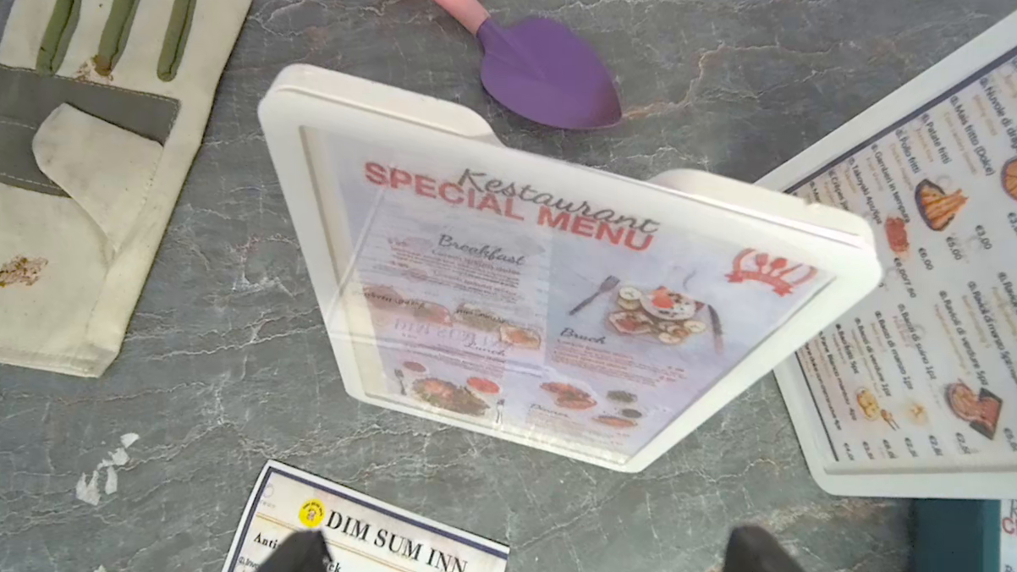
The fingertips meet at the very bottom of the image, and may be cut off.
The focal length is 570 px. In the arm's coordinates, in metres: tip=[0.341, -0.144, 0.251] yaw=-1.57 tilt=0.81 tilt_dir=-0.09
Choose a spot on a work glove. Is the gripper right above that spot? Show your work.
Work glove: at (30, 261)
Where the gripper would land: (473, 486)
Error right in the picture: about -0.261 m
Error up in the picture: about 0.116 m
Picture right, in the arm's axes = (cos(yaw), sin(yaw)) = (cos(-1.57), sin(-1.57)) = (0.001, -1.000)
Picture up, in the arm's axes = (-sin(yaw), cos(yaw)) = (1.000, 0.001)
Move = error right * picture right + error up * picture up = -0.261 * (0.001, -1.000) + 0.116 * (1.000, 0.001) = (0.116, 0.261) m
Goal = tip + move = (0.341, -0.144) + (0.116, 0.261) = (0.457, 0.117) m
Length of the move = sqrt(0.116^2 + 0.261^2) = 0.286 m
Lined up (within 0.02 m)? 0.286 >= 0.02, so no
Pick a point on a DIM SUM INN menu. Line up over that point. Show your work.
DIM SUM INN menu: at (415, 571)
Where the gripper would land: (473, 486)
Error right in the picture: about -0.031 m
Error up in the picture: about -0.040 m
Picture right, in the arm's axes = (cos(yaw), sin(yaw)) = (cos(-1.57), sin(-1.57)) = (0.001, -1.000)
Picture up, in the arm's axes = (-sin(yaw), cos(yaw)) = (1.000, 0.001)
Move = error right * picture right + error up * picture up = -0.031 * (0.001, -1.000) + (-0.040) * (1.000, 0.001) = (-0.040, 0.031) m
Goal = tip + move = (0.341, -0.144) + (-0.040, 0.031) = (0.301, -0.113) m
Length of the move = sqrt((-0.040)^2 + 0.031^2) = 0.051 m
Lined up to begin with (within 0.02 m)? 0.051 >= 0.02, so no
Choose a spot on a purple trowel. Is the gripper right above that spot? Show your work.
Purple trowel: at (544, 74)
Where the gripper would land: (473, 486)
Error right in the picture: about 0.042 m
Error up in the picture: about 0.242 m
Picture right, in the arm's axes = (cos(yaw), sin(yaw)) = (cos(-1.57), sin(-1.57)) = (0.001, -1.000)
Picture up, in the arm's axes = (-sin(yaw), cos(yaw)) = (1.000, 0.001)
Move = error right * picture right + error up * picture up = 0.042 * (0.001, -1.000) + 0.242 * (1.000, 0.001) = (0.242, -0.042) m
Goal = tip + move = (0.341, -0.144) + (0.242, -0.042) = (0.583, -0.186) m
Length of the move = sqrt(0.242^2 + (-0.042)^2) = 0.246 m
Lined up (within 0.02 m)? 0.246 >= 0.02, so no
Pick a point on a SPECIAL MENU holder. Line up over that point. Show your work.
SPECIAL MENU holder: at (555, 306)
Where the gripper would land: (473, 486)
Error right in the picture: about 0.022 m
Error up in the picture: about 0.061 m
Picture right, in the arm's axes = (cos(yaw), sin(yaw)) = (cos(-1.57), sin(-1.57)) = (0.001, -1.000)
Picture up, in the arm's axes = (-sin(yaw), cos(yaw)) = (1.000, 0.001)
Move = error right * picture right + error up * picture up = 0.022 * (0.001, -1.000) + 0.061 * (1.000, 0.001) = (0.061, -0.022) m
Goal = tip + move = (0.341, -0.144) + (0.061, -0.022) = (0.402, -0.166) m
Length of the move = sqrt(0.061^2 + (-0.022)^2) = 0.065 m
Lined up to begin with (within 0.02 m)? 0.065 >= 0.02, so no
